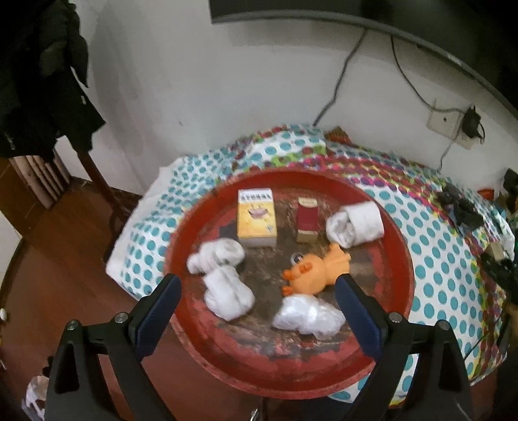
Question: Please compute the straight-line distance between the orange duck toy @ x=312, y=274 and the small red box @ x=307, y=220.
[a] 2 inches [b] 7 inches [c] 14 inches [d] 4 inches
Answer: d

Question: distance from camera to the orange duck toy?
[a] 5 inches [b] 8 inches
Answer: b

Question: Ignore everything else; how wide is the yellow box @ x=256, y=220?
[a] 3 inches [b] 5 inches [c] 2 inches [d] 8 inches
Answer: c

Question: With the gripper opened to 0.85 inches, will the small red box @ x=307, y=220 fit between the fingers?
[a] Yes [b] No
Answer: b

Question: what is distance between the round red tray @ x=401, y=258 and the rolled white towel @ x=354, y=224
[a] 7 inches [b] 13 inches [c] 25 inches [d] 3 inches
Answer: d

